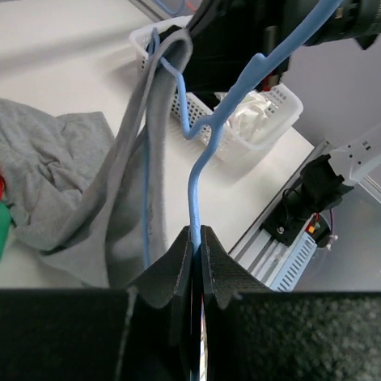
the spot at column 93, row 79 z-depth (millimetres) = 664
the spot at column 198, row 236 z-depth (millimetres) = 124
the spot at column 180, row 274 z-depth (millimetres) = 86
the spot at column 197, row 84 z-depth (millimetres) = 253
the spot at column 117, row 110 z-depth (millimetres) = 642
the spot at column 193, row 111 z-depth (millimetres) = 615
